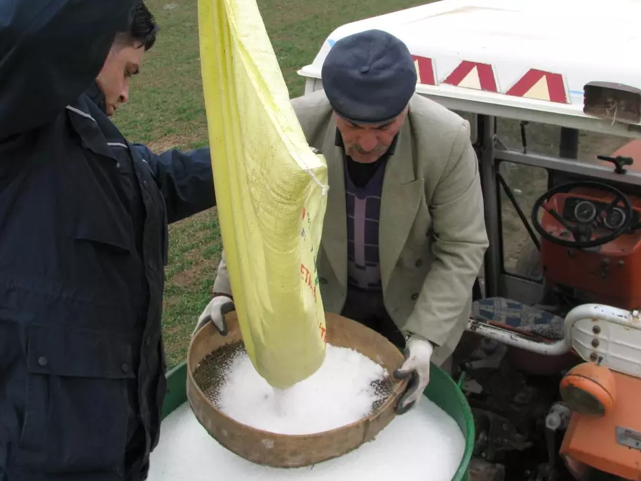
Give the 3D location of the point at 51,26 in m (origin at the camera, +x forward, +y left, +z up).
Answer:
(1.34, 0.46, 0.37)

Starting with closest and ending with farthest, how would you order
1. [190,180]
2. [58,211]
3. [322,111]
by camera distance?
[58,211], [190,180], [322,111]

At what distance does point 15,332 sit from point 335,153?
1180 mm

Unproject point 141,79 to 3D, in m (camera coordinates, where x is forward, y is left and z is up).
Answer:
(10.79, 2.49, 2.24)

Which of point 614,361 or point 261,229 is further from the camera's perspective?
point 614,361

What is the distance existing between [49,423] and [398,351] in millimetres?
1061

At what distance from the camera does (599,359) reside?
2504 millimetres

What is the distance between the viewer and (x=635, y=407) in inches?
96.5

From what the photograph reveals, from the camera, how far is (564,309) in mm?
3226

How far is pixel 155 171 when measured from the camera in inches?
80.6

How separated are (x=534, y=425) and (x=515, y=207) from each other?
0.93 metres

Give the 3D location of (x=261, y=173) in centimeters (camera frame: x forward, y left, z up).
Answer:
(165, 13, 14)

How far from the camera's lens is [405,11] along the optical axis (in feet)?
10.7

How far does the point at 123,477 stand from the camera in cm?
171

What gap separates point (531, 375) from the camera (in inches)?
128

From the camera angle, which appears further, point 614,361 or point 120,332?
point 614,361

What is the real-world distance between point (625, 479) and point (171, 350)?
2614 millimetres

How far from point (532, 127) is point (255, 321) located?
5.85ft

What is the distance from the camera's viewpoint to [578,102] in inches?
93.0

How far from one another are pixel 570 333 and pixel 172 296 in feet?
10.2

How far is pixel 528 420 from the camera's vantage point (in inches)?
123

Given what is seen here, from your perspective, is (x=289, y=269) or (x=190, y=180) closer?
(x=289, y=269)

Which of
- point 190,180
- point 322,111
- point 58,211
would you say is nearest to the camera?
point 58,211
